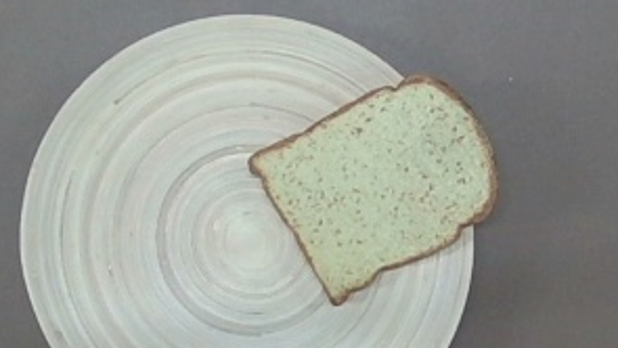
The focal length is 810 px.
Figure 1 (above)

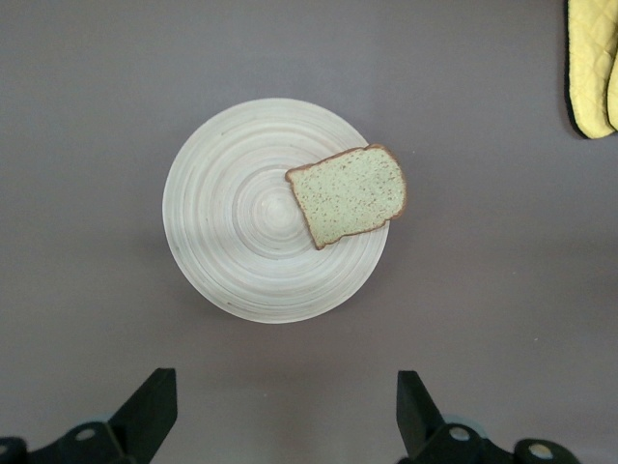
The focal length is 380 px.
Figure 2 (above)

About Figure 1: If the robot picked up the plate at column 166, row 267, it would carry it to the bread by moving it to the right in the frame.
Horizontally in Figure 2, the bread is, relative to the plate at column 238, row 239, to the right.
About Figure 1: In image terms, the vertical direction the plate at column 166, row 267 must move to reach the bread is up.
